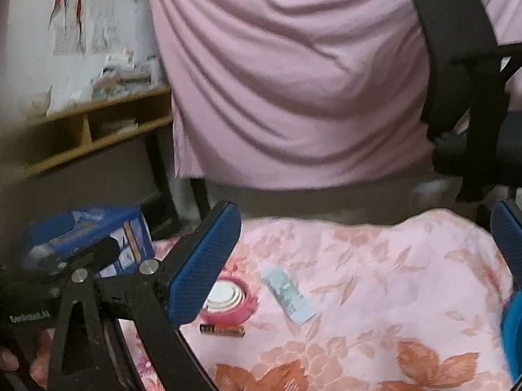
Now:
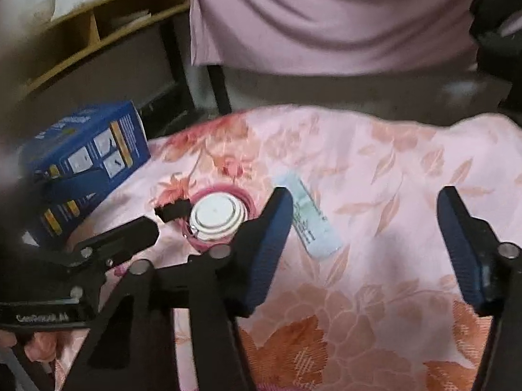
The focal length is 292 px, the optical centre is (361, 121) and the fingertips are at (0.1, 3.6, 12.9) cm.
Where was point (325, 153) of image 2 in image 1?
[301, 252]
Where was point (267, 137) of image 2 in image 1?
[255, 242]
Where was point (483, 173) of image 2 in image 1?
[419, 255]
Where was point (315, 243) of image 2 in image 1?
[296, 313]
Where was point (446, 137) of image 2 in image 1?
[391, 232]
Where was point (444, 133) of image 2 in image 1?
[390, 229]
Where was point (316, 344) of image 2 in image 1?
[300, 376]
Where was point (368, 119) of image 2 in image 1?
[331, 225]
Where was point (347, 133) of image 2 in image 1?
[316, 237]
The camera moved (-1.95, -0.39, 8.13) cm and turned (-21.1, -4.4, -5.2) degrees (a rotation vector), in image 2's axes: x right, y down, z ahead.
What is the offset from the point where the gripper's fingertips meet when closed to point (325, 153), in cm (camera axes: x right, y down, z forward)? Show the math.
Same point in image 1: (301, 252)
Lens distortion: too large to triangulate
Depth by eye ≈ 23.5 cm
Right of the camera = (x − centre x) × depth ÷ focal length = (325 − 361) × 23.5 ÷ 292 = -2.9 cm
Down from the camera = (y − centre y) × depth ÷ focal length = (153 − 121) × 23.5 ÷ 292 = 2.6 cm
Offset = (right, down, depth) − fingertips = (-2.9, 2.6, 23.5) − (0.1, 3.6, 12.9) = (-3.0, -1.0, 10.6) cm
Is that point where the fingertips would close? no
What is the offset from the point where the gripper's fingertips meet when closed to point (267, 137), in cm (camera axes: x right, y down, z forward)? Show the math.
Same point in image 1: (255, 242)
Lens distortion: too large to triangulate
Depth by eye ≈ 25.7 cm
Right of the camera ≈ -8.6 cm
Down from the camera ≈ 1.5 cm
Offset = (right, down, depth) − fingertips = (-8.6, 1.5, 25.7) − (0.1, 3.6, 12.9) = (-8.7, -2.1, 12.8) cm
Is that point where the fingertips would close? no
